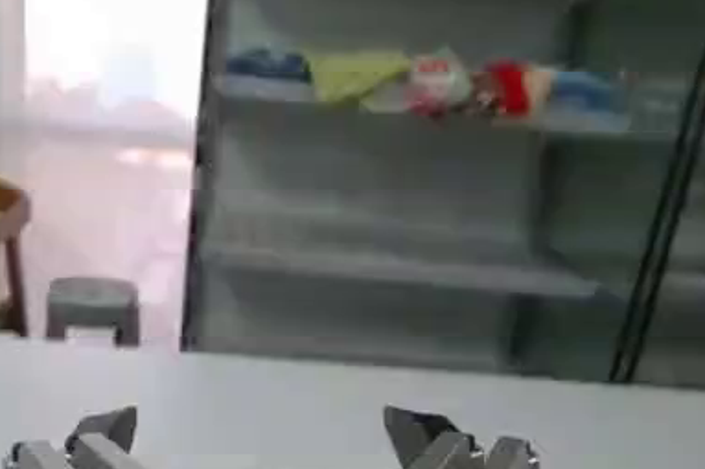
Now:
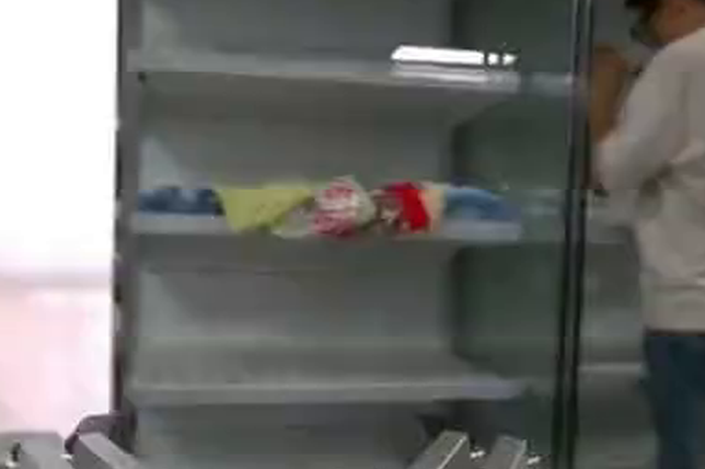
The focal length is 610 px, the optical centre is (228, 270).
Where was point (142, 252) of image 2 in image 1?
[225, 116]
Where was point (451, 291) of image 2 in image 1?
[540, 183]
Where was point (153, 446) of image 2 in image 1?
[220, 303]
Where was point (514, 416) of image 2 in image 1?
[585, 317]
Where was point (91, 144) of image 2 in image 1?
out of view
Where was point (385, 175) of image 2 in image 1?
[490, 50]
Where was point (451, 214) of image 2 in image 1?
[555, 100]
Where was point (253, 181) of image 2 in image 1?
[344, 45]
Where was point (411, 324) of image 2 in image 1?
[490, 213]
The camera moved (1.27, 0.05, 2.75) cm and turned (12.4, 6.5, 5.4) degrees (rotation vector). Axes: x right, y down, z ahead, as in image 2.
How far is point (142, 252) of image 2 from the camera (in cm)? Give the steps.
Same point in image 1: (225, 116)
Lens distortion: small
Without the rotation = (225, 116) rotated by (-12.4, -6.5, -5.4) degrees = (148, 255)
Disparity in x = 148 - 142 = 6 px, too small to triangulate
Depth ≈ 162.7 cm
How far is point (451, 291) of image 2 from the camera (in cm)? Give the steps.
Same point in image 1: (540, 183)
Lens distortion: small
Without the rotation = (540, 183) rotated by (-12.4, -6.5, -5.4) degrees = (451, 292)
Disparity in y = 292 - 291 = 1 px, too small to triangulate
Depth ≈ 171.7 cm
